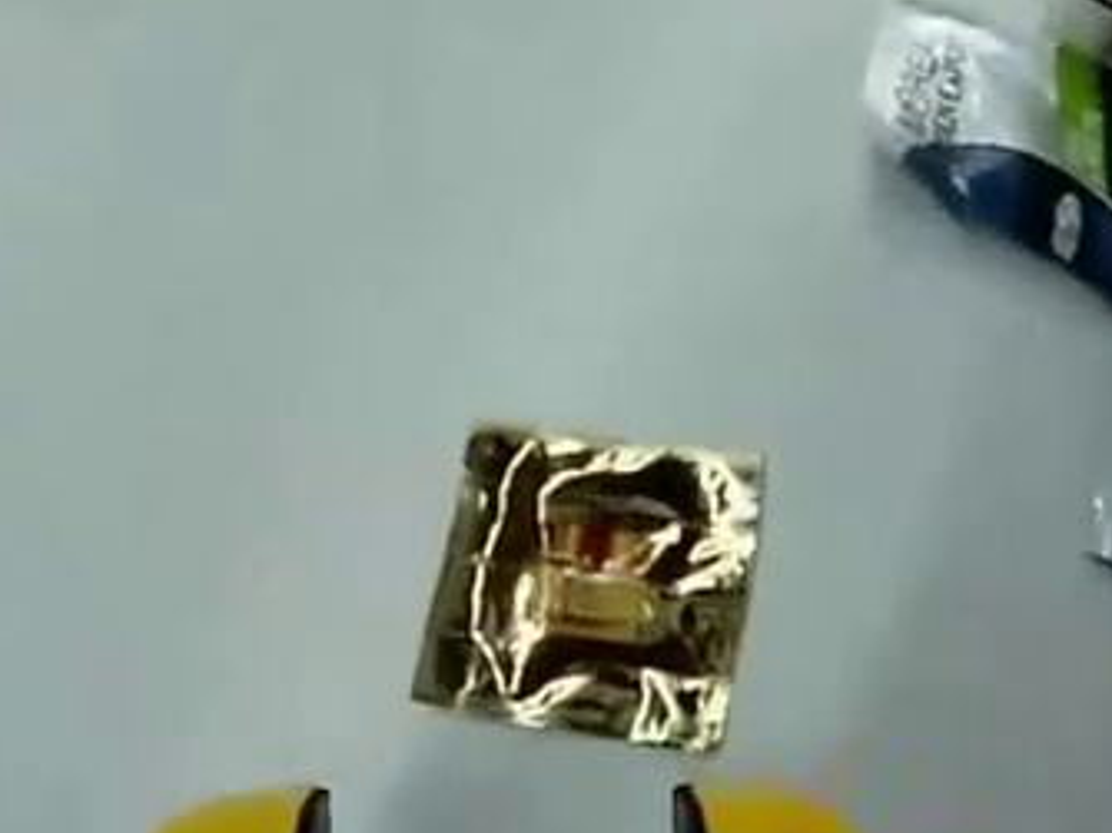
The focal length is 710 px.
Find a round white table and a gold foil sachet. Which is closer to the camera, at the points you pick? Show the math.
Round white table: at (214, 174), depth ≈ 20.3 cm
Gold foil sachet: at (595, 582), depth ≈ 14.2 cm
Depths: 14.2 < 20.3
Closer to the camera: gold foil sachet
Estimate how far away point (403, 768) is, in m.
0.141
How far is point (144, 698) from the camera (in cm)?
15.9
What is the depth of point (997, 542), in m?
0.122
